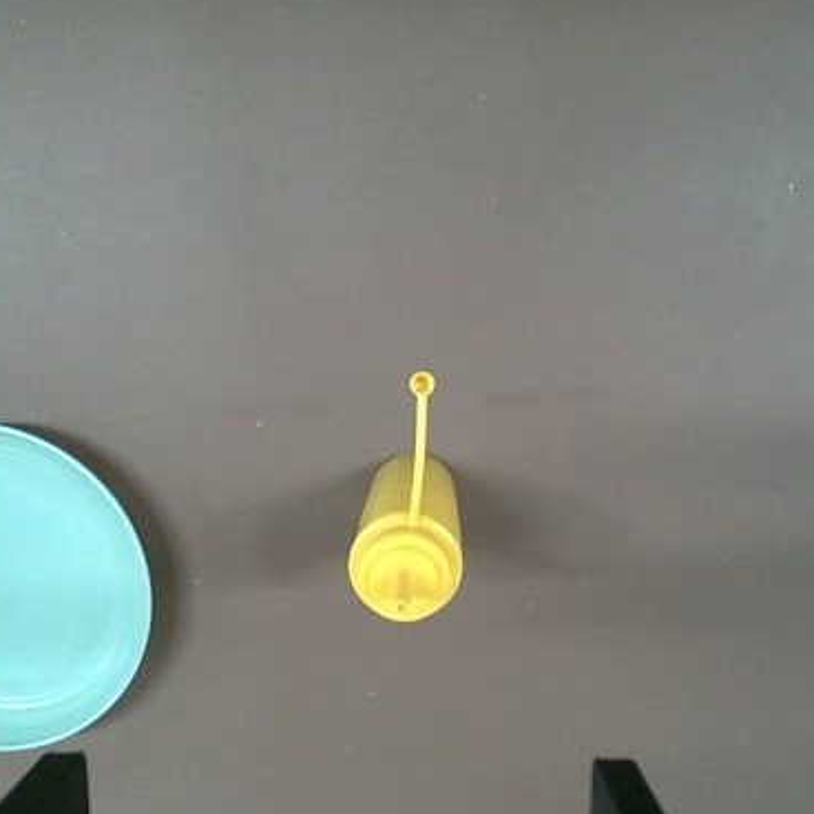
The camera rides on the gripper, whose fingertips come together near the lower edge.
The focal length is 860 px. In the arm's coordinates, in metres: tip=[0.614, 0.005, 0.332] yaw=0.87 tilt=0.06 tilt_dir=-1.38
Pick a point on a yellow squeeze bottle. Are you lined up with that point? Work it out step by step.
Yellow squeeze bottle: pixel (405, 556)
Where the gripper would land: (390, 539)
Offset right in the image ≈ 0.006 m
Offset up in the image ≈ -0.007 m
Image right, in the arm's axes = (cos(yaw), sin(yaw)) = (cos(0.87), sin(0.87)) = (0.645, 0.764)
Image up, in the arm's axes = (-sin(yaw), cos(yaw)) = (-0.764, 0.645)
Move = offset right × image right + offset up × image up = 0.006 × (0.645, 0.764) + (-0.007) × (-0.764, 0.645) = (0.009, 0.000) m
Target = tip + move = (0.614, 0.005) + (0.009, 0.000) = (0.623, 0.005) m
Distance to move = √(0.009² + 0.000²) = 0.009 m
Lined up (within 0.02 m)? 0.009 < 0.02, so yes
